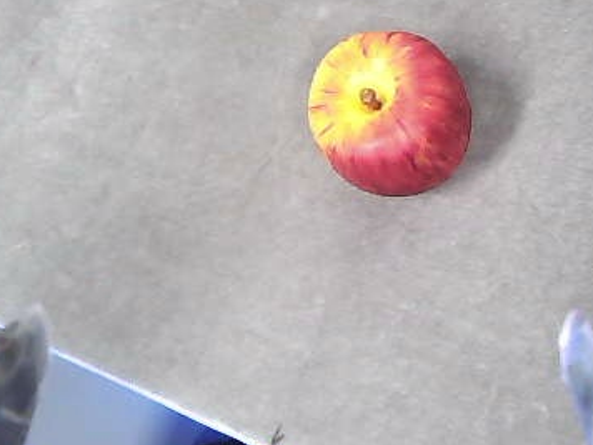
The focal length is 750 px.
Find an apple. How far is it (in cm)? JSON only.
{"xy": [388, 114], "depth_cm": 30.8}
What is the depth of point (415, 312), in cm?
34.0
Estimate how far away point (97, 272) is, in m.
0.399
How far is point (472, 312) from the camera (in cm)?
33.2
